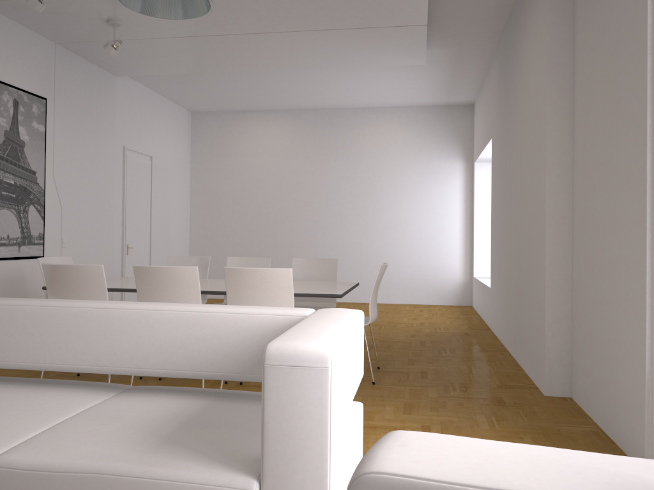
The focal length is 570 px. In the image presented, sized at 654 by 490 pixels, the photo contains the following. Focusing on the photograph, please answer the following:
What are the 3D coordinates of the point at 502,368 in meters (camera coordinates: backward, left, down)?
(-4.99, -1.55, 1.19)

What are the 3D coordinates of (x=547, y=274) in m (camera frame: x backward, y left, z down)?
(-4.12, -1.60, 0.30)

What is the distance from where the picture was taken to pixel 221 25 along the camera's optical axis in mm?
5843

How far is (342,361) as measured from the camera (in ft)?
5.12

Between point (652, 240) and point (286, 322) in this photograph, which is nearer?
point (286, 322)

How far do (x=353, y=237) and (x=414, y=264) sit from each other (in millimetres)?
1189

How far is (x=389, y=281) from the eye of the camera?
10.0 m

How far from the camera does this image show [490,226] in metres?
9.55

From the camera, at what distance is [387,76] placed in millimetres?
8232

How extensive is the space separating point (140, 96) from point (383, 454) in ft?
29.1

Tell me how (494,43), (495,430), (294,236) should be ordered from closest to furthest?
(495,430), (494,43), (294,236)

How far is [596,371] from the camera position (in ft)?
11.5

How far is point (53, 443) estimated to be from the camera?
1.63 metres

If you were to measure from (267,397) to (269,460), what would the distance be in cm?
16

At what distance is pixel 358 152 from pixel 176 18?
24.1 ft

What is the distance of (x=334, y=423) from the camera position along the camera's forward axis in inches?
56.2

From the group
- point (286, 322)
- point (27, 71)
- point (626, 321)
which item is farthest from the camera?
point (27, 71)

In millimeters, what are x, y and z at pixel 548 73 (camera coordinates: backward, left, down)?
(-4136, -1621, -1171)

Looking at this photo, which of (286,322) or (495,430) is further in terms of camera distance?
(495,430)

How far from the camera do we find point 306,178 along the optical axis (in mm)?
10305

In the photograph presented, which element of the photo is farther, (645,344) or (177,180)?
(177,180)

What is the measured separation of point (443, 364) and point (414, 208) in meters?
5.15

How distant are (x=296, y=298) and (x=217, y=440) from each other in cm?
409
